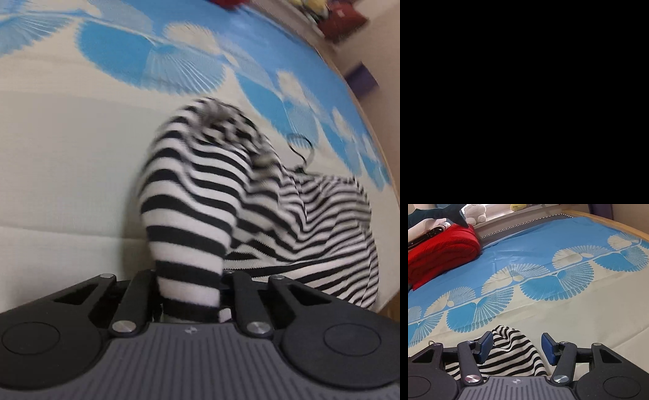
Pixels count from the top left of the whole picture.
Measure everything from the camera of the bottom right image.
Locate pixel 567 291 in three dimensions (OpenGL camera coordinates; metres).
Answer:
(0.119, 0.030, -0.444)

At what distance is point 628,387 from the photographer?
46 millimetres

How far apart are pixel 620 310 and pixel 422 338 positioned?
659 millimetres

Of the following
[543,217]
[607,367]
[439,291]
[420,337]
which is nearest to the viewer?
[607,367]

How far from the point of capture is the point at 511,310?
1.470ft

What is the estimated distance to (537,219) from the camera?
1275mm

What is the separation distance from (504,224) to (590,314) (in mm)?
1223

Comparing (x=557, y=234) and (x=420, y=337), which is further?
(x=557, y=234)

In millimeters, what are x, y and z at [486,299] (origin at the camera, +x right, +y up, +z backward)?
(-150, 9, -527)

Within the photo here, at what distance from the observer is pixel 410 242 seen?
75.7 centimetres

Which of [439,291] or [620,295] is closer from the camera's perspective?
[620,295]

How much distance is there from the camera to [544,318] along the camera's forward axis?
1.280 feet

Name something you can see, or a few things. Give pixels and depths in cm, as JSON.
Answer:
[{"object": "plush shark", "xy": [422, 214], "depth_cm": 76.8}, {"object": "bedspread", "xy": [599, 310], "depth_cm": 35.8}, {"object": "red blanket", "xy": [442, 256], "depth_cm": 80.2}]

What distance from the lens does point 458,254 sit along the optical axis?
0.835 m

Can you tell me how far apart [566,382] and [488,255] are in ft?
3.013

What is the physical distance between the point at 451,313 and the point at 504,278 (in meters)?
0.255

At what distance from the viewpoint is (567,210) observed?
48.40 inches

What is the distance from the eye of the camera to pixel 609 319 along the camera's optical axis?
32.9cm
